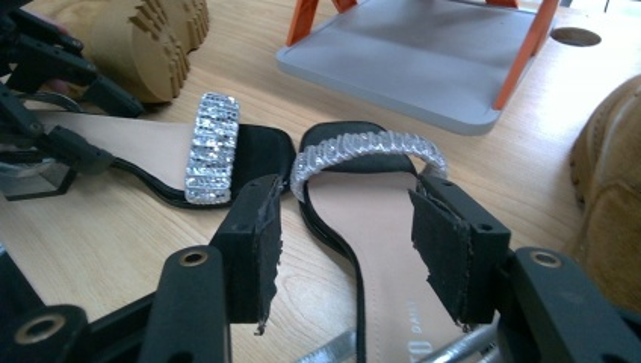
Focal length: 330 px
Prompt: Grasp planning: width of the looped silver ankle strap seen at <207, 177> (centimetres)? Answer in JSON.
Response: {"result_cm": 2.9}

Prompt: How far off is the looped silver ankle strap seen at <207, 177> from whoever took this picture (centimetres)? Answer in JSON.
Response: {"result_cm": 22.1}

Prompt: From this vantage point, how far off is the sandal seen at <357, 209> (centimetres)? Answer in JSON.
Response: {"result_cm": 21.1}

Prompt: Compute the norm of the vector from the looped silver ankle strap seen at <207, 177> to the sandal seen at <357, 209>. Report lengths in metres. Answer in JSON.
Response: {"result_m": 0.102}

